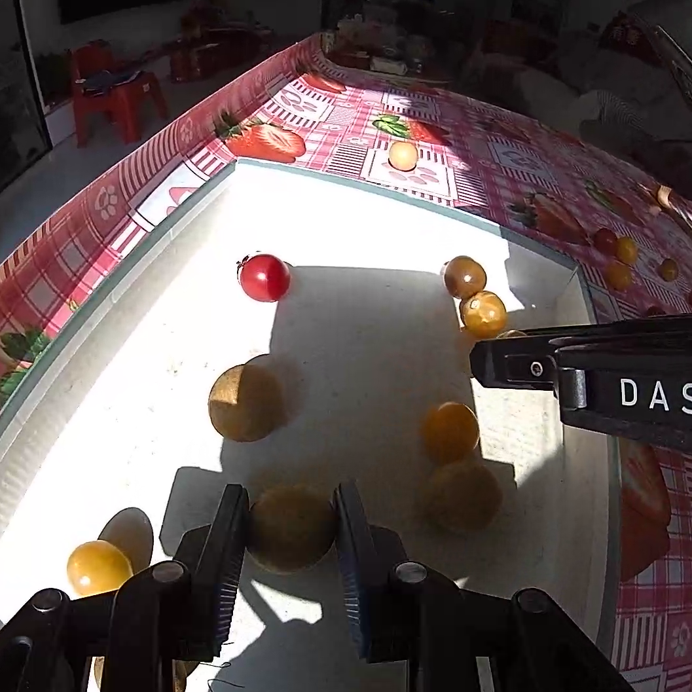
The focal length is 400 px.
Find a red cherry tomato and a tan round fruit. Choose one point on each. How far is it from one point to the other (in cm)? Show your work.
Red cherry tomato: pixel (262, 276), depth ≈ 17.0 cm
Tan round fruit: pixel (245, 403), depth ≈ 12.9 cm
Offset in the image plane ≈ 5.4 cm
Depth offset = 17.0 - 12.9 = 4.1 cm
Total distance = sqrt(offset in the image plane^2 + depth offset^2) = sqrt(5.4^2 + 4.1^2) = 6.8 cm
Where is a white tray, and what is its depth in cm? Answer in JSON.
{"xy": [107, 430], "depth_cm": 14.4}
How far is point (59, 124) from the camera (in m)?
1.457
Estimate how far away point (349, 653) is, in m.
0.105
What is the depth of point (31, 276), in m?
0.145
